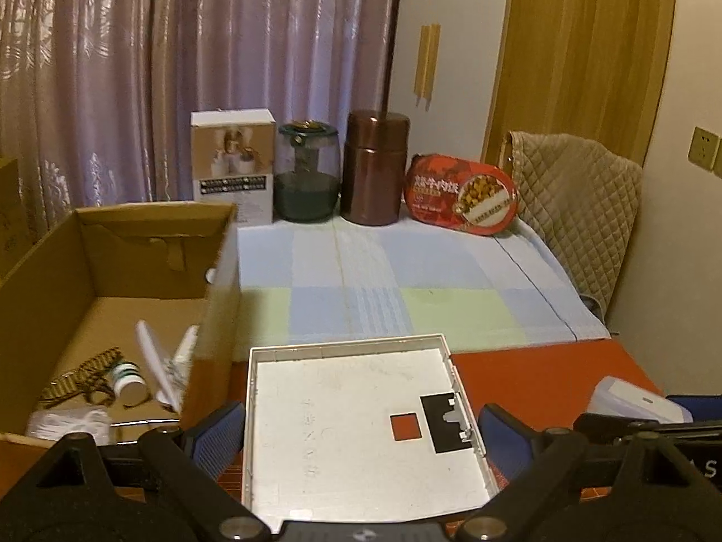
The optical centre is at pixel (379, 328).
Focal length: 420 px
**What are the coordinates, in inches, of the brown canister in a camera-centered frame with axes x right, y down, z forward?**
(0.8, -10.4, 25.9)

